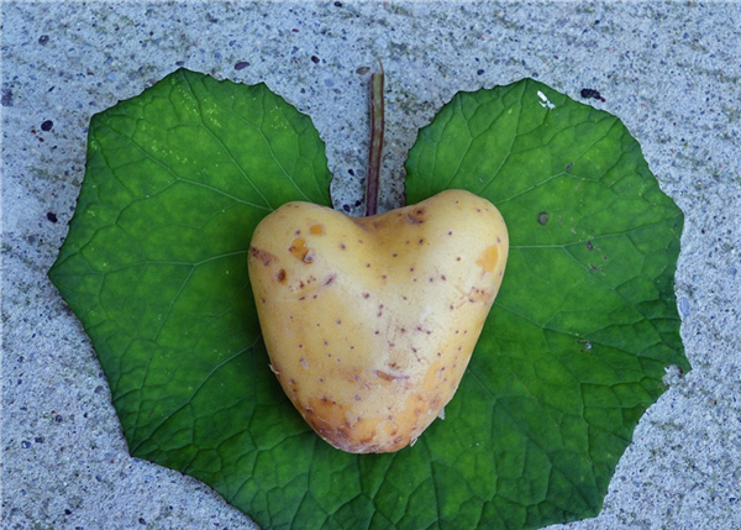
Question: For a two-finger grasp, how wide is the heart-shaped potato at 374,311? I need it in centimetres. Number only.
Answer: 8.3

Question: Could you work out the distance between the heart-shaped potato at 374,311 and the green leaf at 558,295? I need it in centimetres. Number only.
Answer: 7.6

